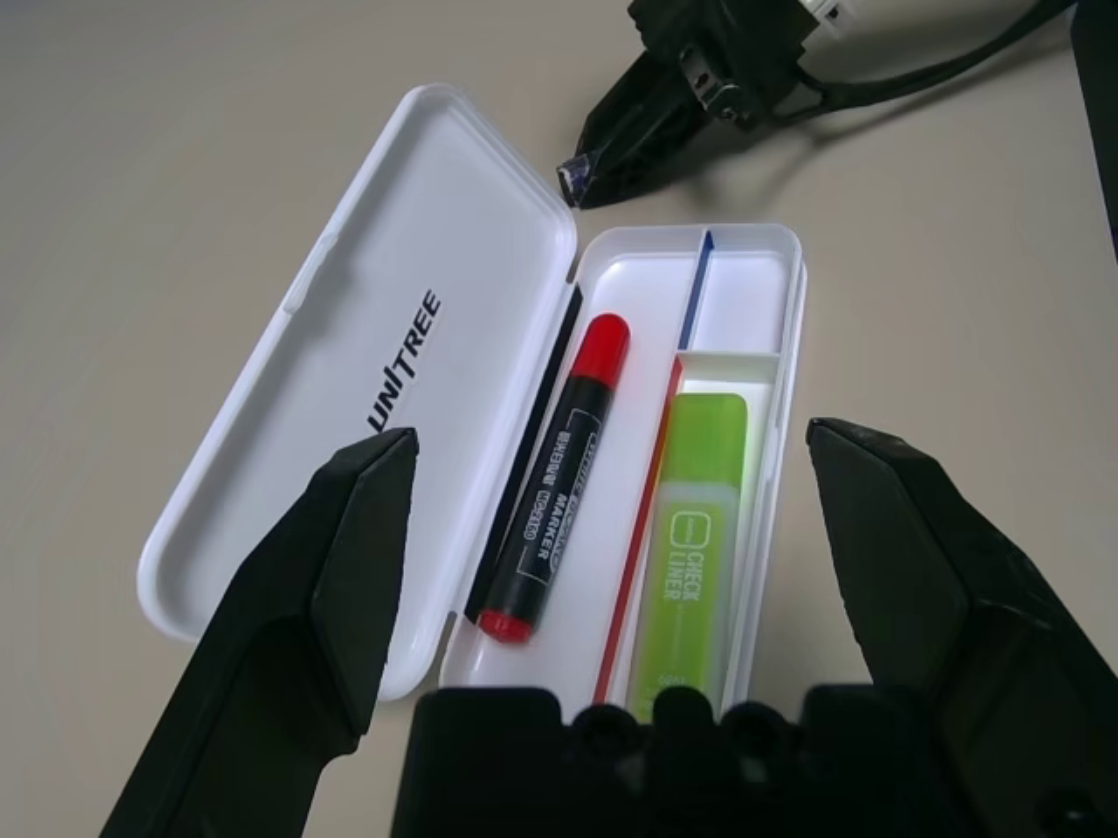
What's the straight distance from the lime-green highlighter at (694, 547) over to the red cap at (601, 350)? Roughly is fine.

It's about 8cm.

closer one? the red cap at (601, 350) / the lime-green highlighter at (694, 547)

It looks like the lime-green highlighter is nearer.

